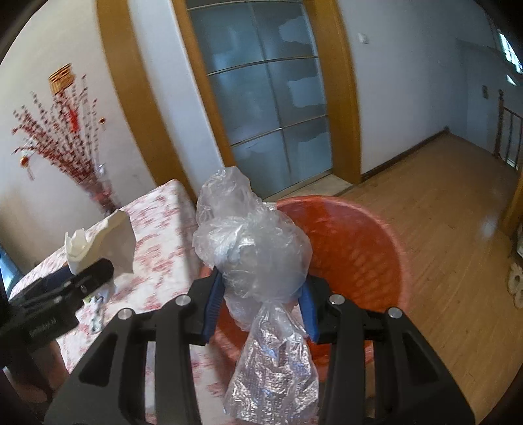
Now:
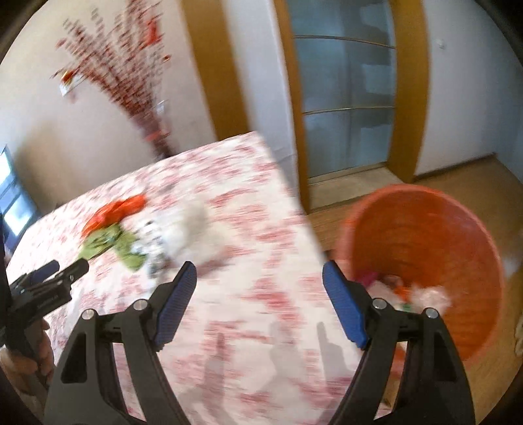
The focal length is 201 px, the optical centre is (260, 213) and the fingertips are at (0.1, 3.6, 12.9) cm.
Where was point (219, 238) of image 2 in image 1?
[132, 273]
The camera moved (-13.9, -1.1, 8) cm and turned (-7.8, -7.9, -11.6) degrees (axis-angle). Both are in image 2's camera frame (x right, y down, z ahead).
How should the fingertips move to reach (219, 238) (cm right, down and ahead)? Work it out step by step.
Match in image 1: (132, 273)
Lens distortion: too large to triangulate
Depth ≈ 22.9 cm
Right of the camera = (x - centre x) * depth / focal length = (219 - 260) * 22.9 / 201 = -4.7 cm
Down from the camera = (y - centre y) * depth / focal length = (238 - 213) * 22.9 / 201 = 2.8 cm
From the fingertips = (right, down, depth) - fingertips = (-4.7, 2.8, 22.9) - (0.1, 3.6, 12.9) = (-4.8, -0.8, 10.0) cm
If I closed now, would that point be between the fingertips? no
